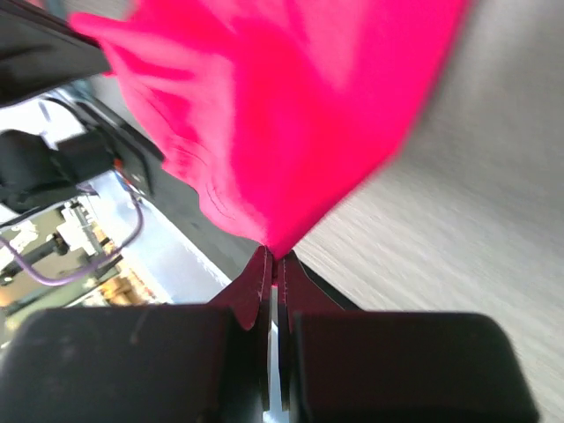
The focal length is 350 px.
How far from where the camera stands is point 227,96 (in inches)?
6.32

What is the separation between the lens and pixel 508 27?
4.10 inches

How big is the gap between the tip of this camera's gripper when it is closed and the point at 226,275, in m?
0.27

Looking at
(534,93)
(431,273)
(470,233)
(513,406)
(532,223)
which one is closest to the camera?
(513,406)

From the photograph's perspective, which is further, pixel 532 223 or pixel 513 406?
pixel 532 223

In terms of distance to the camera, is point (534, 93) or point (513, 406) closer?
point (513, 406)

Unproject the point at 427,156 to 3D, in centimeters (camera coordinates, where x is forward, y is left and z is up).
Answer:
(14.6, -6.1, 2.3)

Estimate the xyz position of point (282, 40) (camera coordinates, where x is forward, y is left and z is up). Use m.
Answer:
(0.153, 0.000, 0.076)

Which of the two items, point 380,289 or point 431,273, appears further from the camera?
point 380,289

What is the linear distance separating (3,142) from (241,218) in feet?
1.28

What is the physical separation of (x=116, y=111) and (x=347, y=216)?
0.34 metres

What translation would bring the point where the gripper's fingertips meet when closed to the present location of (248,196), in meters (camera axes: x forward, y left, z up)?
(0.004, 0.013, 0.024)

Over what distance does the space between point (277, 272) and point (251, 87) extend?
0.297 ft

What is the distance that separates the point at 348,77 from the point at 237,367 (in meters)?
0.12

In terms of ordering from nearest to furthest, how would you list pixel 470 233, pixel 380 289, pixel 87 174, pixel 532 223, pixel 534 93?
pixel 534 93 → pixel 532 223 → pixel 470 233 → pixel 380 289 → pixel 87 174

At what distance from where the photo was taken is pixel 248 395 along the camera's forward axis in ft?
0.20

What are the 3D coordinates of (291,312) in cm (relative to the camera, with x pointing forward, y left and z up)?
(7.6, -0.2, -2.2)

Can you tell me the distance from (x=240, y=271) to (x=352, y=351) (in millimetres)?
344

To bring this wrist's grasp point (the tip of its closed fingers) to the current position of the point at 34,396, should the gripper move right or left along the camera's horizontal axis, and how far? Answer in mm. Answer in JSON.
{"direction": "left", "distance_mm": 19}

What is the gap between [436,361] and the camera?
3.2 centimetres

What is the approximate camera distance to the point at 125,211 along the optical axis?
0.65m

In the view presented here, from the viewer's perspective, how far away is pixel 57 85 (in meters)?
0.23

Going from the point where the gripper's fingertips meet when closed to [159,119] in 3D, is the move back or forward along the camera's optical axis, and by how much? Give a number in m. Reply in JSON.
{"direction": "forward", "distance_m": 0.048}

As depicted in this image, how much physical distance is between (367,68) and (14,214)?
436 mm

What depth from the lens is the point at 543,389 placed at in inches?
6.41

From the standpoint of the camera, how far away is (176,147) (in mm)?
188

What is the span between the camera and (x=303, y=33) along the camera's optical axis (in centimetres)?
14.6
